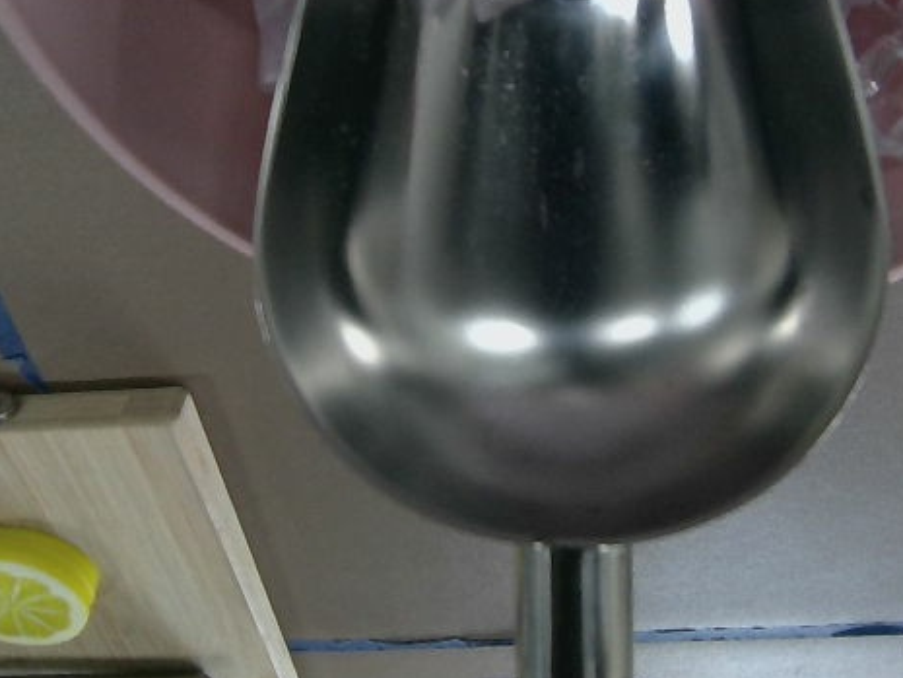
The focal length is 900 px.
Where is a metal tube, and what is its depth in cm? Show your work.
Position in the image: (573, 587)
Edges: (519, 631), (630, 631)
Apparent span = 630 − 519 = 111 px
True span ≈ 1.6 cm
Depth = focal length × true span ÷ apparent span = 900 × 1.6 ÷ 111 = 13.0 cm
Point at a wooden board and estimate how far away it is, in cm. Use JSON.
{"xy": [111, 471], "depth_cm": 33.1}
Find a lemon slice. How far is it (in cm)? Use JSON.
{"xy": [12, 583], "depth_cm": 34.8}
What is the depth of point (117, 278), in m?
0.296
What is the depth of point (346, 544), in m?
0.384
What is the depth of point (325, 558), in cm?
38.9
